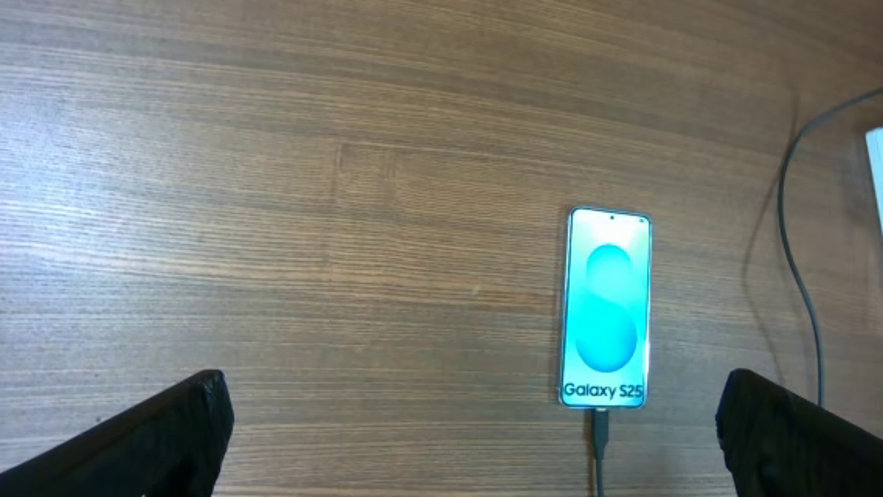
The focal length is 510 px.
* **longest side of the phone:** 14.6cm.
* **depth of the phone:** 38.4cm.
